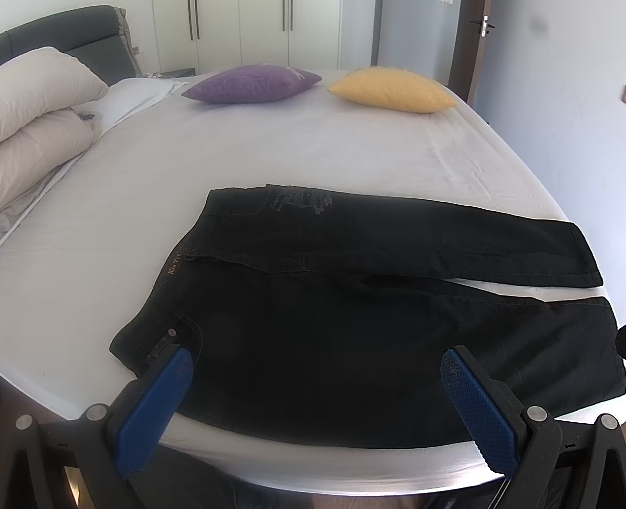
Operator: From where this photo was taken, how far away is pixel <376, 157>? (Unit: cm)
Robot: 74.5
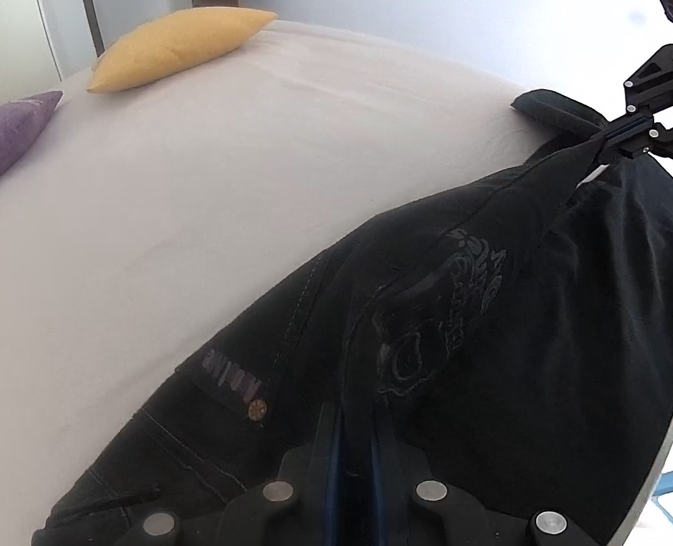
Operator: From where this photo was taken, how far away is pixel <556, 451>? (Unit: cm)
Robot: 21.6
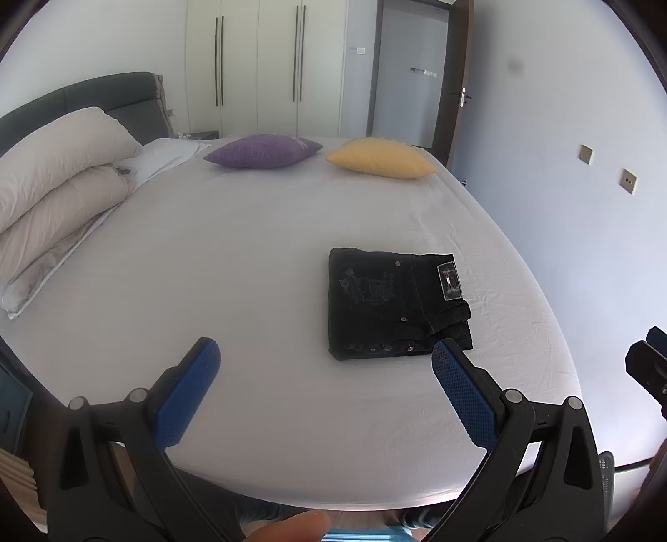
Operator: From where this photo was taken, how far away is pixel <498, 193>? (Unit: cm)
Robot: 172.3
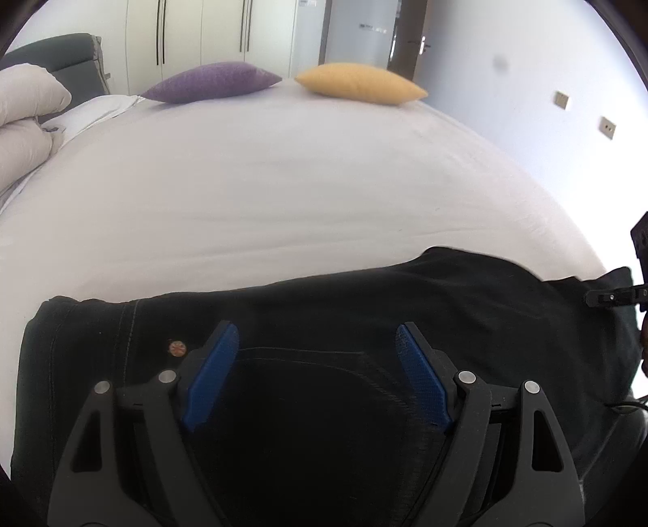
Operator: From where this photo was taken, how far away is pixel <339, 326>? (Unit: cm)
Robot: 14.8
